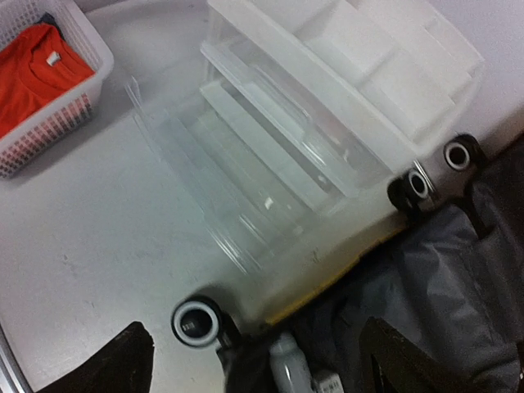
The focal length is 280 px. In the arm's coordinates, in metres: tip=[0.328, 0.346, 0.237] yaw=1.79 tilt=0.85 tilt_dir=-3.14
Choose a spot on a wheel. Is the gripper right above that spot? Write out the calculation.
Wheel: pixel (197, 318)
Going straight down, the gripper lands at: (213, 315)
Error right in the image ≈ -0.017 m
Error up in the image ≈ -0.006 m
Image right, in the arm's axes = (cos(yaw), sin(yaw)) = (cos(1.79), sin(1.79)) = (-0.217, 0.976)
Image up, in the arm's axes = (-sin(yaw), cos(yaw)) = (-0.976, -0.217)
Move = error right × image right + error up × image up = -0.017 × (-0.217, 0.976) + (-0.006) × (-0.976, -0.217) = (0.010, -0.015) m
Target = tip + move = (0.328, 0.346) + (0.010, -0.015) = (0.338, 0.331) m
Distance to move = √(0.010² + (-0.015)²) = 0.018 m
Lined up (within 0.02 m)? 0.018 < 0.02, so yes
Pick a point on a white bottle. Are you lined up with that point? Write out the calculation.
White bottle: pixel (290, 368)
Going straight down, the gripper lands at: (213, 315)
Error right in the image ≈ 0.085 m
Error up in the image ≈ -0.066 m
Image right, in the arm's axes = (cos(yaw), sin(yaw)) = (cos(1.79), sin(1.79)) = (-0.217, 0.976)
Image up, in the arm's axes = (-sin(yaw), cos(yaw)) = (-0.976, -0.217)
Move = error right × image right + error up × image up = 0.085 × (-0.217, 0.976) + (-0.066) × (-0.976, -0.217) = (0.046, 0.097) m
Target = tip + move = (0.328, 0.346) + (0.046, 0.097) = (0.374, 0.443) m
Distance to move = √(0.046² + 0.097²) = 0.107 m
Lined up (within 0.02 m)? 0.107 ≥ 0.02, so no
